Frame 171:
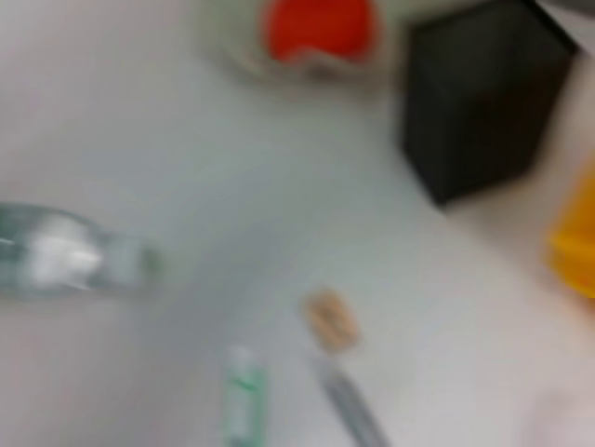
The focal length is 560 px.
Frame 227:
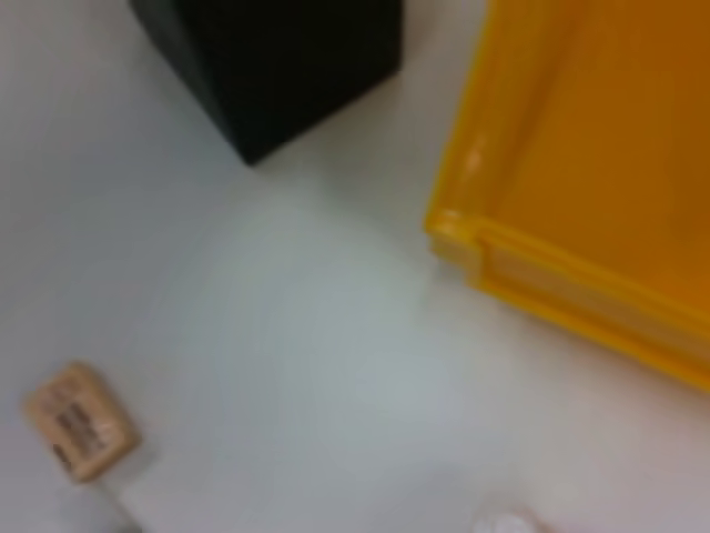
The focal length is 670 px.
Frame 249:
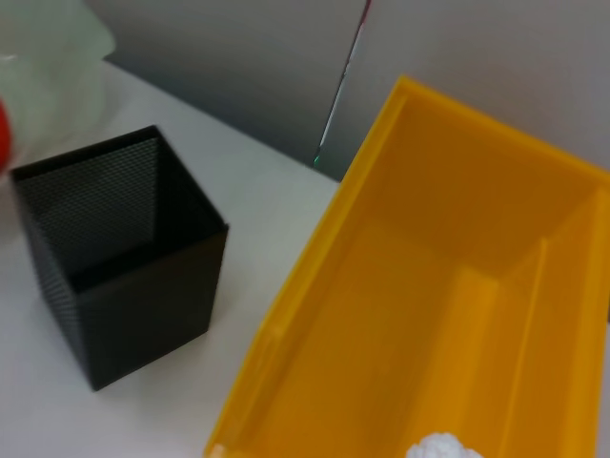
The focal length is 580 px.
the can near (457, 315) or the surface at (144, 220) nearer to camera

surface at (144, 220)

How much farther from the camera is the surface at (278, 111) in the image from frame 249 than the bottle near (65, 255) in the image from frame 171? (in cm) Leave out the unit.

12.7

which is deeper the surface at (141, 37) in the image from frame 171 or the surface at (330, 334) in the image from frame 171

surface at (141, 37) in the image from frame 171

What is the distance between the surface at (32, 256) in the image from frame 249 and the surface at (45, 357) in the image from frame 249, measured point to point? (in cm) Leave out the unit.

6.1

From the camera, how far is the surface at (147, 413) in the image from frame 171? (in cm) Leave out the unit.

34.0

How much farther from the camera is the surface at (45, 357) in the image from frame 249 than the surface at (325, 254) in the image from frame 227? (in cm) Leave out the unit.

8.2

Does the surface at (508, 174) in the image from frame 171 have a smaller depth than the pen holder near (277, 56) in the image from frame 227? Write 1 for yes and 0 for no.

0

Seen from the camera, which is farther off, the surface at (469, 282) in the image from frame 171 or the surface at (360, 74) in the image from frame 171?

surface at (360, 74) in the image from frame 171

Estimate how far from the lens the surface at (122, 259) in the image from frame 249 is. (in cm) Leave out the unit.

35.6

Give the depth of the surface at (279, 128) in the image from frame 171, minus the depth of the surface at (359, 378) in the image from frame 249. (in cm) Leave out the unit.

9.5

